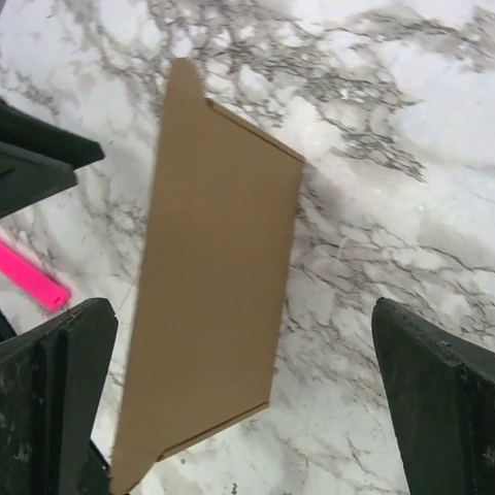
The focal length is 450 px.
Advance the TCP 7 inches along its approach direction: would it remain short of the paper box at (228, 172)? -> No.
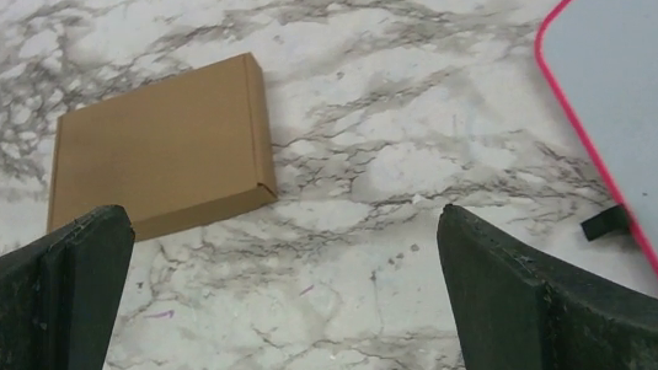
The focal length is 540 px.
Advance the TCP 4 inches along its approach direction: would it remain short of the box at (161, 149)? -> Yes.
